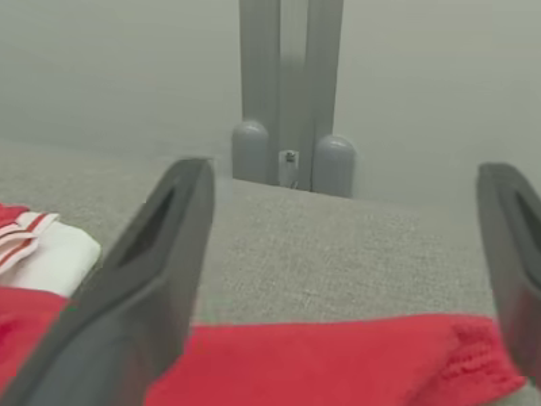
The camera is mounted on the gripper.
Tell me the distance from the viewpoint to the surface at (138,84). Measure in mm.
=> About 686 mm
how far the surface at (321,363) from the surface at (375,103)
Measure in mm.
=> About 418 mm
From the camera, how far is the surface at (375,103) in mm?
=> About 630 mm
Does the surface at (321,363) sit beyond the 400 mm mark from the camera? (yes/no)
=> No
